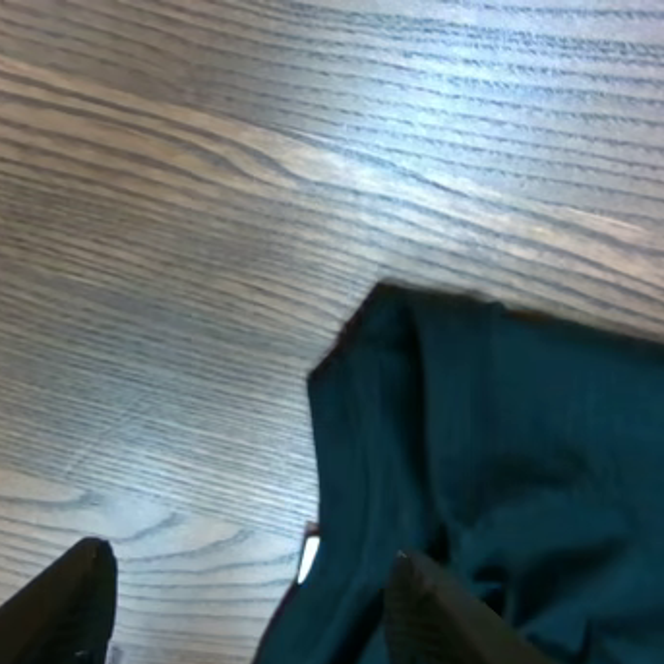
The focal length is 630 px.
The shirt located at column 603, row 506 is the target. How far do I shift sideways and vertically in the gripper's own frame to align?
right 146 millimetres and down 103 millimetres

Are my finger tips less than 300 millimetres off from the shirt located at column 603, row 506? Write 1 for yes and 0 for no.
1

